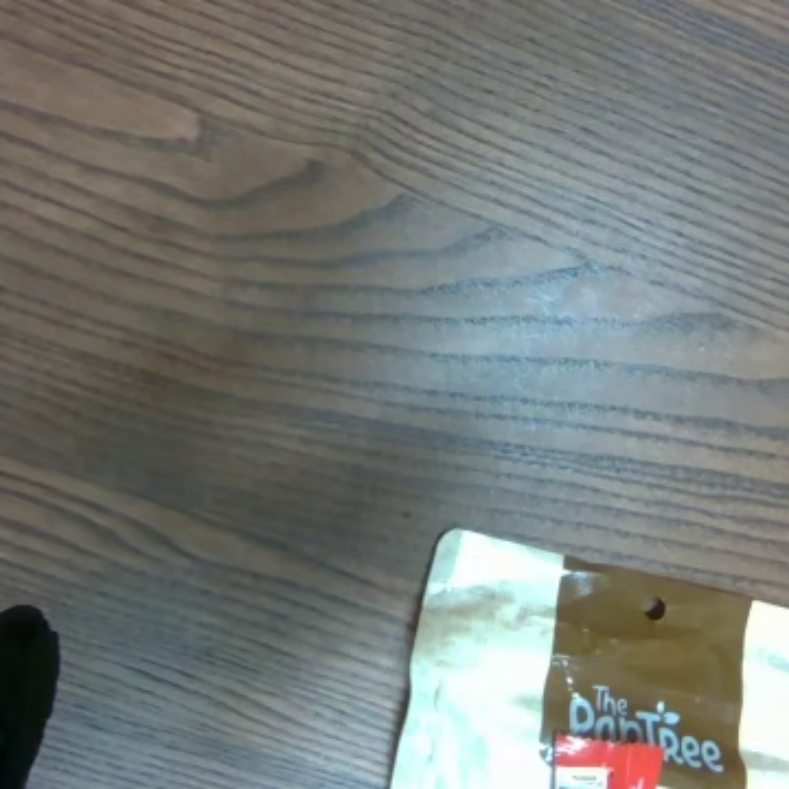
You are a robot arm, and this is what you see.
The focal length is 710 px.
[request] What is the forward (approach-axis) distance from the jaw tips to the packet at pixel 575,647 (millimetres)? Tell me briefly.
[reply] Estimated 112 millimetres.
[request] How far is the packet at pixel 575,647 displaced sideways from the gripper fingers (millimetres)? Tell me briefly.
[reply] 53 millimetres to the right, approximately.
